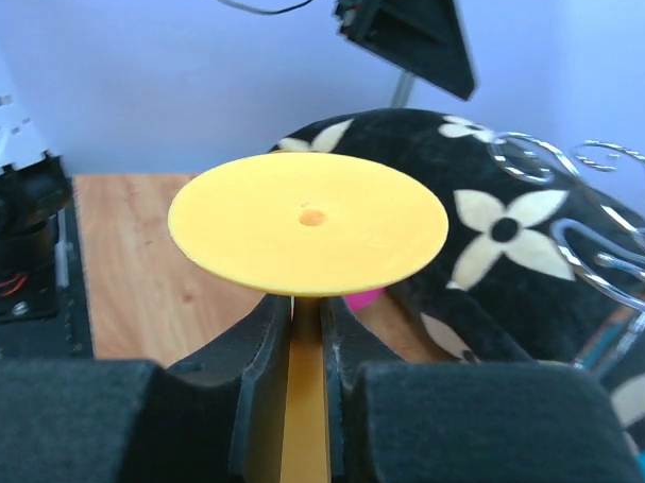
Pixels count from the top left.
Input: Of pixel (x=322, y=35) and pixel (x=90, y=335), which lies nearer to the camera?
Output: Pixel (x=90, y=335).
Input: So is pixel (x=4, y=106) further from the camera than 30 centimetres, would you say? Yes or no?
Output: Yes.
Input: From where this photo was taken, how far away is pixel (x=274, y=83)? Measure in centimetres.
Output: About 85.7 centimetres.
Input: i need the depth for pixel (x=460, y=332)
Measure in centimetres.
Output: About 43.9 centimetres.
